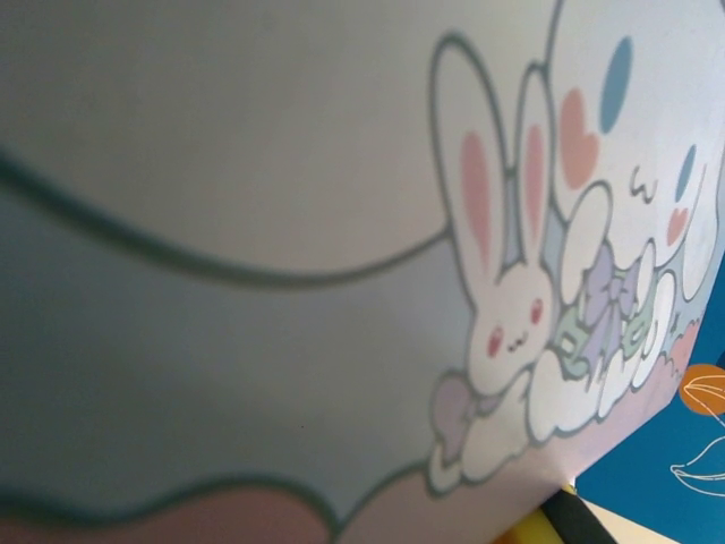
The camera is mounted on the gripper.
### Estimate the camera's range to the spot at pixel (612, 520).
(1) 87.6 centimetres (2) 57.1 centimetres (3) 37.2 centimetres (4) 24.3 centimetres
2

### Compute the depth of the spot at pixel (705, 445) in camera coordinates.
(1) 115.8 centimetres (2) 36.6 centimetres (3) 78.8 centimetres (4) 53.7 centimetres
4

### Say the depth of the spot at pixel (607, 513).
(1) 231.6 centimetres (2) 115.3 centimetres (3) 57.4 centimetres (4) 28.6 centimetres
3

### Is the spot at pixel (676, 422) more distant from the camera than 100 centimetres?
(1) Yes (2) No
2

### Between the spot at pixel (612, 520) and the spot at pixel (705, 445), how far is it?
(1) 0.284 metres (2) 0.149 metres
2

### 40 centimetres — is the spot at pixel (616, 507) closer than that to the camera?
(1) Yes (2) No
2

